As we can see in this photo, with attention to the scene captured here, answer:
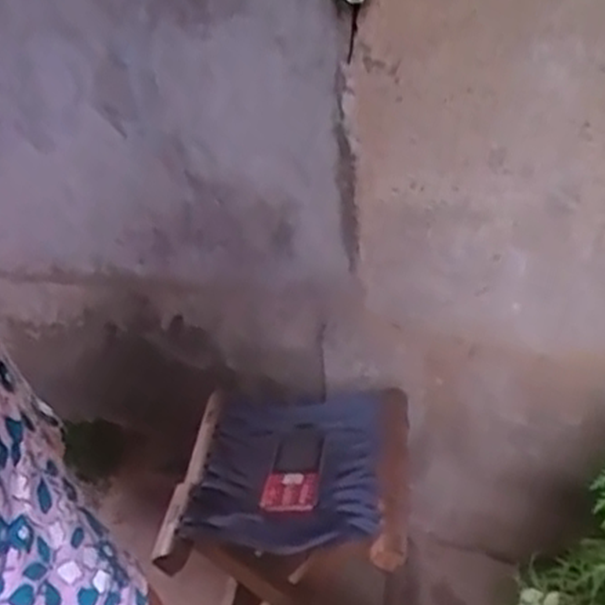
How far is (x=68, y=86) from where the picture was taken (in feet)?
3.846

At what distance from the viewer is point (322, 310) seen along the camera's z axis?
1.103m

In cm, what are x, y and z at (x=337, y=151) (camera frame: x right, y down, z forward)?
(4.5, -19.1, 101.7)

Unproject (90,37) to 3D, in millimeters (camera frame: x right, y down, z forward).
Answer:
(-295, -368, 1128)

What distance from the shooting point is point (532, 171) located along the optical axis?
0.914 meters

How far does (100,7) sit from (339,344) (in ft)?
1.846

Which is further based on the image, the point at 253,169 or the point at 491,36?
the point at 253,169

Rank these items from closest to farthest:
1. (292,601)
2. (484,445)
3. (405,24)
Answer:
(292,601) → (405,24) → (484,445)

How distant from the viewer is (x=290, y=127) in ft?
3.369

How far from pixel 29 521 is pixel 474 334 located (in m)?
0.836

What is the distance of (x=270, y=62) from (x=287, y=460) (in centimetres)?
48.4

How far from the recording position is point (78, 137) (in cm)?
119.7

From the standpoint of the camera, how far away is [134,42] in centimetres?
109.6

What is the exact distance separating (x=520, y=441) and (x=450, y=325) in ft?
0.547

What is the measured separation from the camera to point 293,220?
1089 millimetres

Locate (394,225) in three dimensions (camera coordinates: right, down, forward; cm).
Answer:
(11.7, -9.7, 102.3)

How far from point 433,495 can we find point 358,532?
1.173 feet

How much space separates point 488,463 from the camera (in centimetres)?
103.1

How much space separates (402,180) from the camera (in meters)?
0.985

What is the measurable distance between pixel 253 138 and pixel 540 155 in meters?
0.377

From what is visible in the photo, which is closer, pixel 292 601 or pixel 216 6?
pixel 292 601

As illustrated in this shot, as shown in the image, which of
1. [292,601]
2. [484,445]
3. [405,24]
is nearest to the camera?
[292,601]
